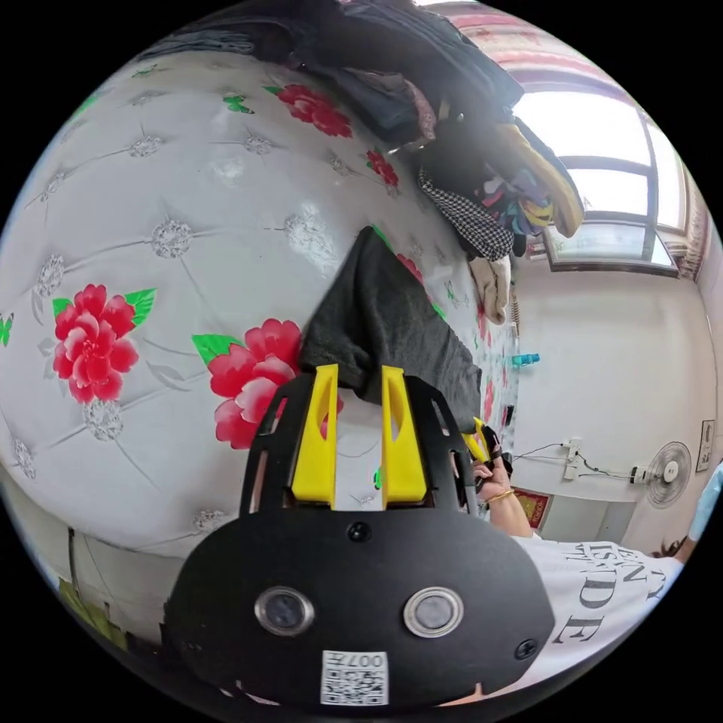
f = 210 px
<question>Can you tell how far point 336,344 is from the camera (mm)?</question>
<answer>about 301 mm</answer>
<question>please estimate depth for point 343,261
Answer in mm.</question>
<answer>about 322 mm</answer>
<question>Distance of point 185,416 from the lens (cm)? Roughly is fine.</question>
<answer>about 17 cm</answer>
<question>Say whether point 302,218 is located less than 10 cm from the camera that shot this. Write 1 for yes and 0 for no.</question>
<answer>0</answer>
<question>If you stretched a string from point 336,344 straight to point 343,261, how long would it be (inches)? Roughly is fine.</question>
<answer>about 6 in</answer>
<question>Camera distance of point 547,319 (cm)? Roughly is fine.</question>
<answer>about 210 cm</answer>
